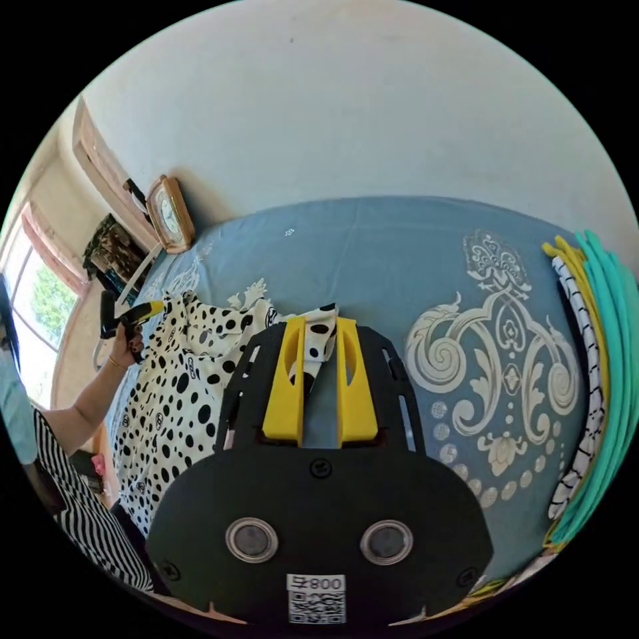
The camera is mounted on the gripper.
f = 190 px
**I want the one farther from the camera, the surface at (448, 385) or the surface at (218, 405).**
the surface at (218, 405)

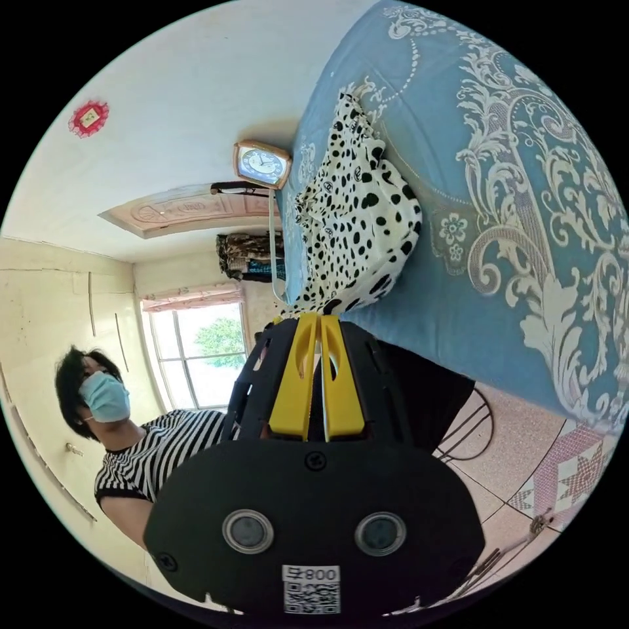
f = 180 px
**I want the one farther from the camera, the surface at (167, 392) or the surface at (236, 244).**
the surface at (167, 392)

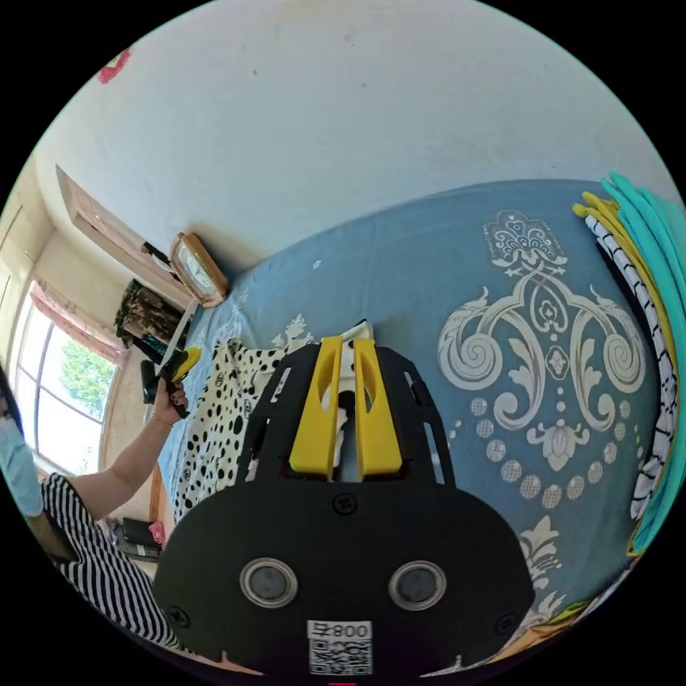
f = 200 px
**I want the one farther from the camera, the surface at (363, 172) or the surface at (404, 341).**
the surface at (363, 172)

